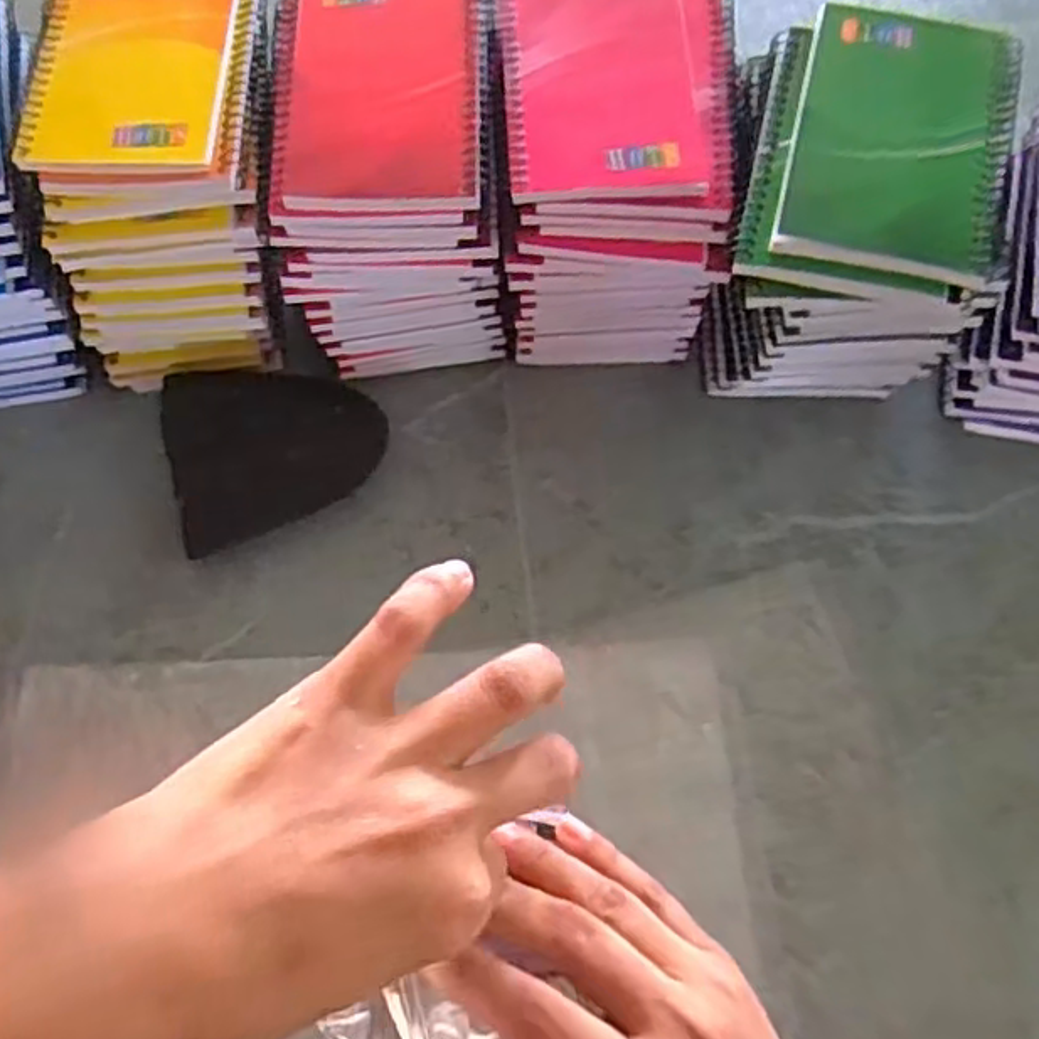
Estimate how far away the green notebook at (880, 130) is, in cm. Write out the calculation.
Edge pixels: (924, 15), (874, 270)
Actual size ≈ 10.3 cm
Size in the image = √((924 - 874)² + (270 - 15)²) = 260 px
Focal length ≈ 970 px
Depth = focal length × actual size / size in the image = 970 × 10.3 / 260 = 38.4 cm
